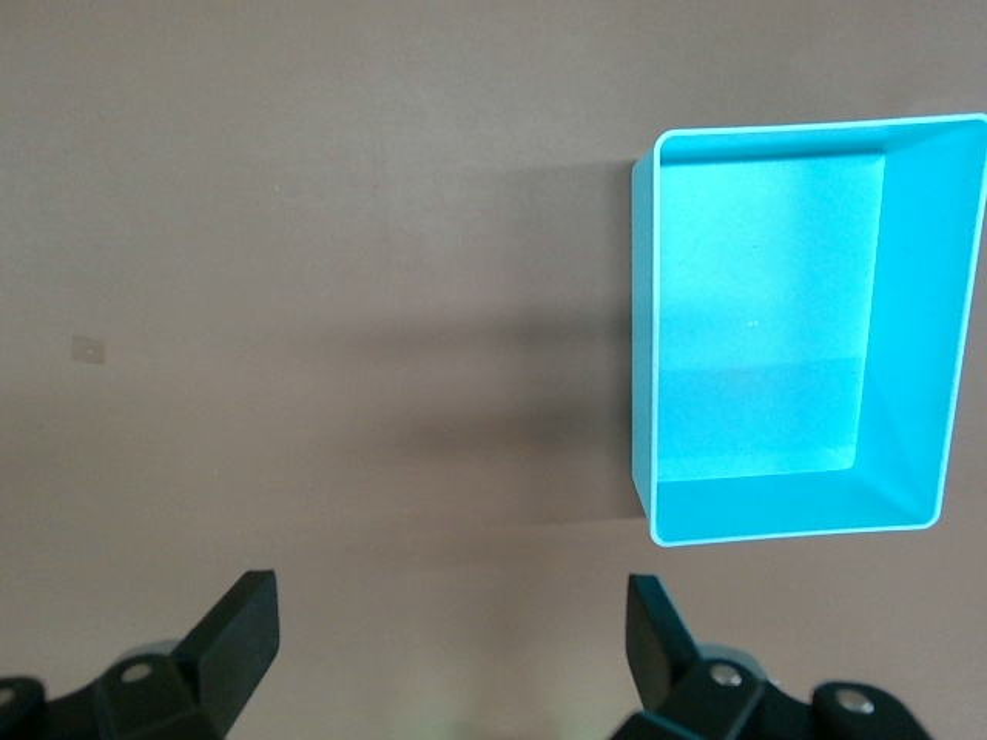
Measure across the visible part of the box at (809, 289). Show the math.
Physical span ~ 31.5 cm
Edges: (809, 125), (809, 534)
Span in pixels = 534 - 125 = 409 px
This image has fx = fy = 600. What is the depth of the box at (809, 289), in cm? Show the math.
Distance = focal length * physical span / span in pixels = 600 * 31.5 / 409 = 46.2 cm
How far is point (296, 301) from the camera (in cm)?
52.7
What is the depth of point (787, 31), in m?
0.484
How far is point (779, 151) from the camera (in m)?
0.482
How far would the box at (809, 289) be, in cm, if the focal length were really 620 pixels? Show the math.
Distance = focal length * physical span / span in pixels = 620 * 31.5 / 409 = 47.8 cm
